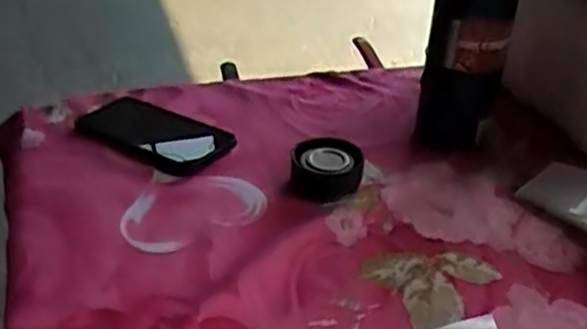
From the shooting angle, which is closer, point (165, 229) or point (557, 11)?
point (165, 229)

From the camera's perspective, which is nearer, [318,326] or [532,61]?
[318,326]

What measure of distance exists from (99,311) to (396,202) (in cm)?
27.0

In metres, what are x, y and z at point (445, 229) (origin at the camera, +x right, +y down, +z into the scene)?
(0.133, 0.057, 0.613)

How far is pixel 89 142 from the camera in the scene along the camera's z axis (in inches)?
26.26

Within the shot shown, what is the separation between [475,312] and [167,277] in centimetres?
23.7

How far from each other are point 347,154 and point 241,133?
0.352 ft

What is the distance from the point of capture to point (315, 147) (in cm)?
64.4

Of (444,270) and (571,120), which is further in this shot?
(571,120)

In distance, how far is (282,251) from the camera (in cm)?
55.6

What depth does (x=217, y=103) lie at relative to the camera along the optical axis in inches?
27.86

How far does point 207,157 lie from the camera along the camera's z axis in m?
0.67

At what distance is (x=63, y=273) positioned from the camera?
21.58 inches

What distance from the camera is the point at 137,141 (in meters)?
0.66

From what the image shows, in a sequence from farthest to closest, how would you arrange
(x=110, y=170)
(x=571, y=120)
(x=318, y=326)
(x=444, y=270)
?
(x=571, y=120), (x=110, y=170), (x=444, y=270), (x=318, y=326)

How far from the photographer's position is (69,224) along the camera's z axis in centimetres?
58.0

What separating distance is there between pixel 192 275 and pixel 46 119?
266 mm

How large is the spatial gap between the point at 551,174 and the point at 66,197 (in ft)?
1.45

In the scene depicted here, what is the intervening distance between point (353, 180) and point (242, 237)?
4.97 inches

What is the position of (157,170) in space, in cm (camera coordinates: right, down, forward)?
(-12.4, 0.6, 64.6)

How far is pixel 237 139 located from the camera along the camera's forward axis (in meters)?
0.67

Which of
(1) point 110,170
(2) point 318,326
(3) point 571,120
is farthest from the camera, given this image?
(3) point 571,120

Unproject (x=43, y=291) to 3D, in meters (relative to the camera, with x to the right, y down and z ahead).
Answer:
(-0.191, 0.097, 0.545)
